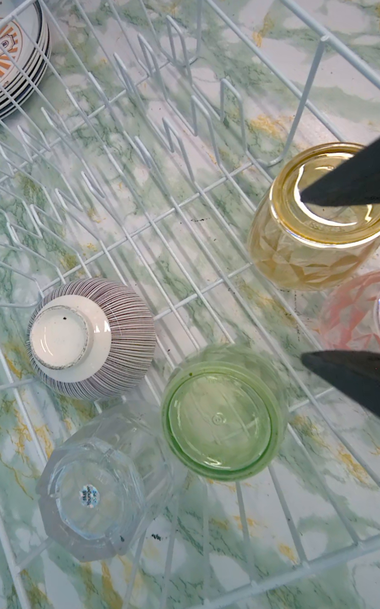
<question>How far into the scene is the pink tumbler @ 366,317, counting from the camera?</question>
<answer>Somewhere near 8 inches.</answer>
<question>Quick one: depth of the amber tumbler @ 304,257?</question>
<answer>Maybe 9 inches.</answer>
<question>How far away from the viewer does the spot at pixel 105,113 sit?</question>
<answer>The depth is 14 inches.</answer>
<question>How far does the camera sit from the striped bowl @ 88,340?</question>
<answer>Somewhere near 10 inches.</answer>
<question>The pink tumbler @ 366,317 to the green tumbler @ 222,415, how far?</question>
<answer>That's roughly 4 inches.</answer>
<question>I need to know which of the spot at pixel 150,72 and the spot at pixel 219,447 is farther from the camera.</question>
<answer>The farther one is the spot at pixel 150,72.</answer>
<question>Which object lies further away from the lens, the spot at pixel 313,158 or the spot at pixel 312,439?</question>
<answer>The spot at pixel 312,439 is more distant.</answer>
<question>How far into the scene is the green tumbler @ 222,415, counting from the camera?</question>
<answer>8 inches, roughly.</answer>
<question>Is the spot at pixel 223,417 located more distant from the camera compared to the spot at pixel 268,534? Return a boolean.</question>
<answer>false</answer>
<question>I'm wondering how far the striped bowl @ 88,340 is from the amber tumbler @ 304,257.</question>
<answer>Approximately 6 inches.</answer>
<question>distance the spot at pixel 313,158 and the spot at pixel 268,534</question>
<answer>11 inches or so.</answer>
